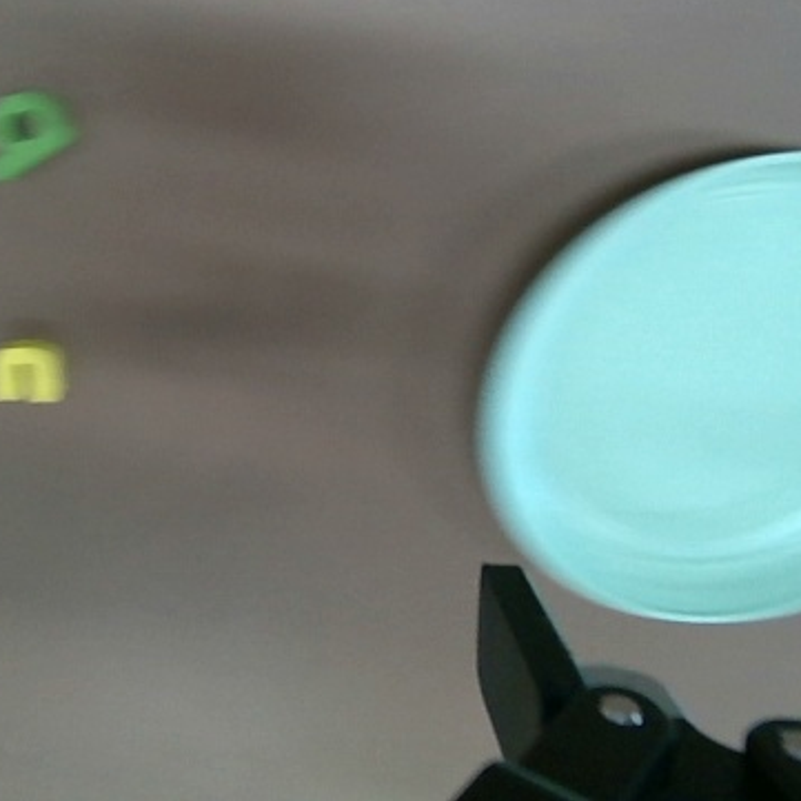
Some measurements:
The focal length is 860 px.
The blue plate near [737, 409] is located 0.251 metres from the end effector's fingertips.
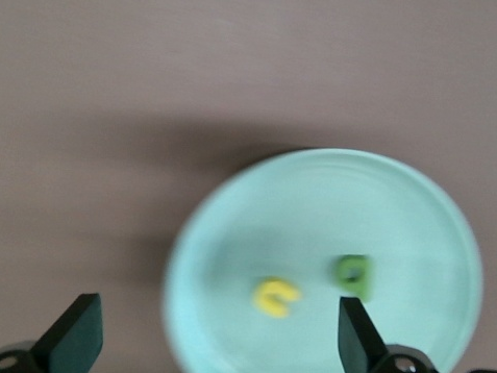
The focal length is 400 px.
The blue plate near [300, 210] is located 0.110 metres from the end effector's fingertips.
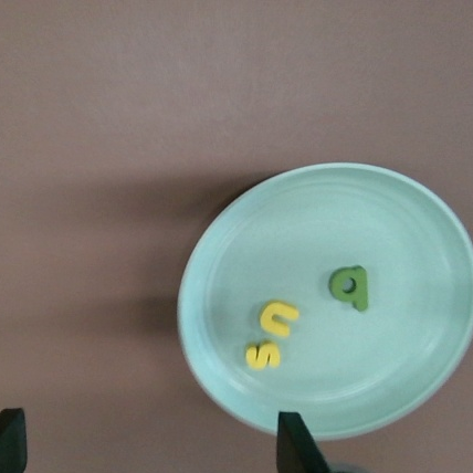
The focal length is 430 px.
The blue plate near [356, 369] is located 0.206 metres from the end effector's fingertips.
